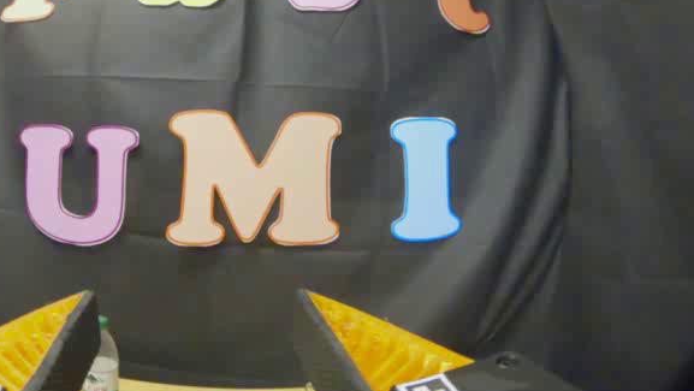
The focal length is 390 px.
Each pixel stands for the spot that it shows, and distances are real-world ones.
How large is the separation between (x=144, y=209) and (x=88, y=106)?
0.294m

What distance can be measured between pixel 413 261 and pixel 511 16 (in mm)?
798

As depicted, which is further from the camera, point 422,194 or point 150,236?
point 422,194

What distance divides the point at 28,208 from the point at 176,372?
53.6cm

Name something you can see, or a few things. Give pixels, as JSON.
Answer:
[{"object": "small clear bottle", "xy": [102, 385]}]

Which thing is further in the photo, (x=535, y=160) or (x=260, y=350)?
(x=535, y=160)

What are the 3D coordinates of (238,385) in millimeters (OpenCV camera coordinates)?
(-192, 483, 750)

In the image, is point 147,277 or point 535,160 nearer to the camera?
point 147,277

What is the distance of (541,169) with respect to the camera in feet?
3.100

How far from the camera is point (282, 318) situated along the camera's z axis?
2.593 ft

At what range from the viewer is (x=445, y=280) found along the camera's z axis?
2.853ft

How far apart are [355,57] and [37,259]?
883 mm

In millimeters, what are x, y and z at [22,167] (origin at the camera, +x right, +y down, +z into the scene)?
(-692, -50, 641)

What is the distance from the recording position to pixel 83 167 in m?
0.685

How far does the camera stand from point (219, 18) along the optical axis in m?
0.764

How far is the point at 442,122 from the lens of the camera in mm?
885

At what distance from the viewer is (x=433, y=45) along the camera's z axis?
896 millimetres

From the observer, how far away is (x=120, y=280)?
0.703 meters
